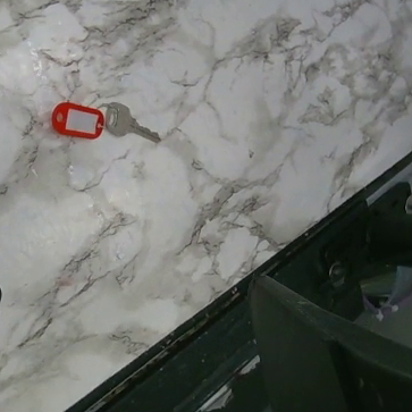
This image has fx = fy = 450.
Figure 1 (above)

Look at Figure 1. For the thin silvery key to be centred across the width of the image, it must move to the right.
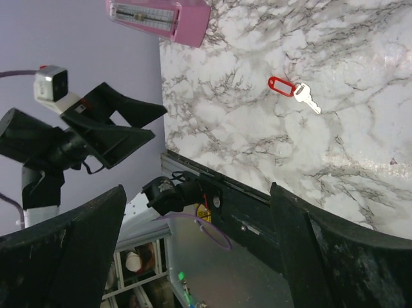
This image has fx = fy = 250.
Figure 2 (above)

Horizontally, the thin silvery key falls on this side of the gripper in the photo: right
